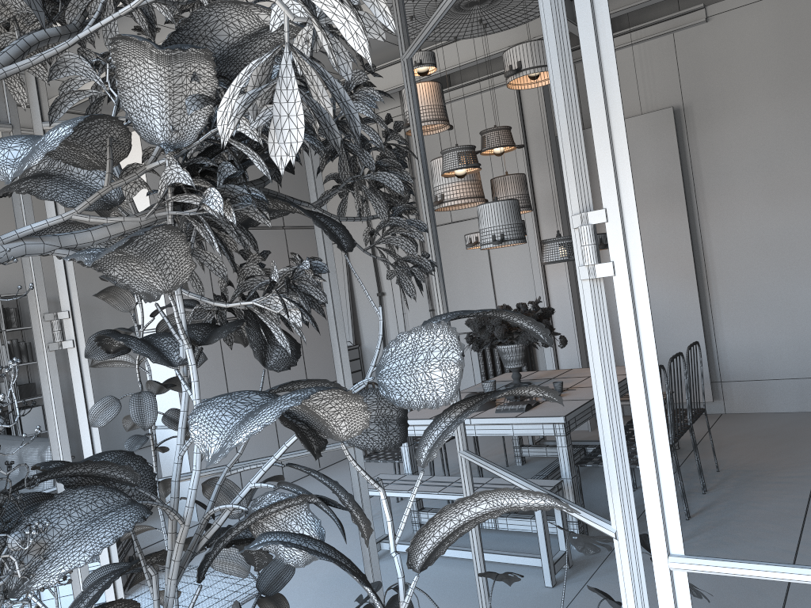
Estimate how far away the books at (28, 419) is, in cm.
843.1
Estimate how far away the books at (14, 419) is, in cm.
857.4
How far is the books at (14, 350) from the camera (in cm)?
839.5
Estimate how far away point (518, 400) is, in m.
4.759
